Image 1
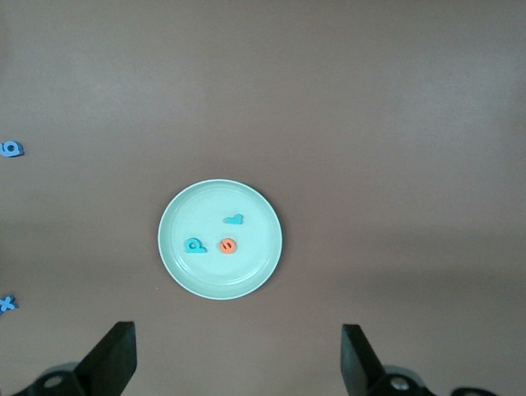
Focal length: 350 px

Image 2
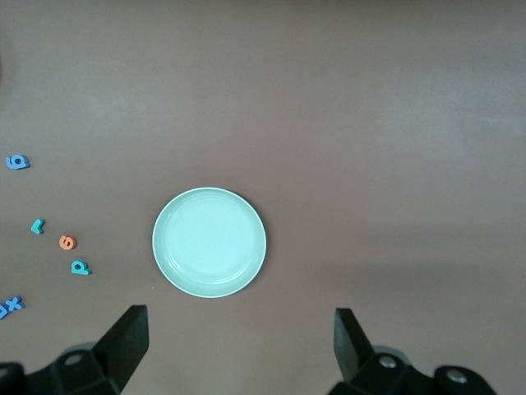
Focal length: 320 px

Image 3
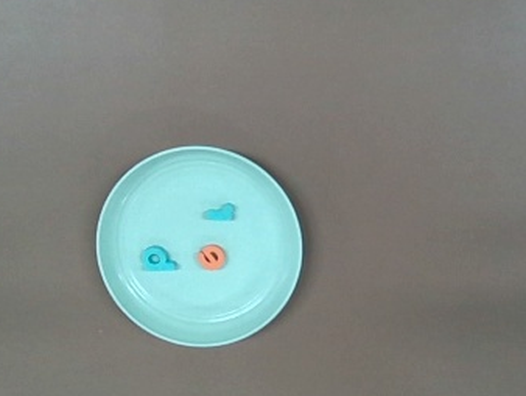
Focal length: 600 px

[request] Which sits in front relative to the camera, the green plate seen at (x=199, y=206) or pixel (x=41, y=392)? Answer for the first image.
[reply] pixel (x=41, y=392)
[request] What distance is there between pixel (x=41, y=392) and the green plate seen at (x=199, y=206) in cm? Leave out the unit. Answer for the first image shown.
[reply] 47.3
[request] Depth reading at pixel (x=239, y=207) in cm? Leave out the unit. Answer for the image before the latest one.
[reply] 55.7
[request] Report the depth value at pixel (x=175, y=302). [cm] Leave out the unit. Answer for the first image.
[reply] 60.4
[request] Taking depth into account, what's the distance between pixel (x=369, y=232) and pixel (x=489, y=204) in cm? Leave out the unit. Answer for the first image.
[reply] 19.8
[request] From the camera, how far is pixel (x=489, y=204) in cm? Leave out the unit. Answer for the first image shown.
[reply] 56.5
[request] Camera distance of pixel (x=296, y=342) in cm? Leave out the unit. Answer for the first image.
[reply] 60.9
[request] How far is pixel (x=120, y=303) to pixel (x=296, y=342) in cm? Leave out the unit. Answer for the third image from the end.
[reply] 31.6
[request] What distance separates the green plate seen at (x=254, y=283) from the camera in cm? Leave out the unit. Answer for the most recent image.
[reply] 59.7
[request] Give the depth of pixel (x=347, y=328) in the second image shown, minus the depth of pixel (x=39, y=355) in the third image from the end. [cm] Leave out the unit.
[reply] -50.0
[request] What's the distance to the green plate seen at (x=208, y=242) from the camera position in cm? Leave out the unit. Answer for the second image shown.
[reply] 57.3
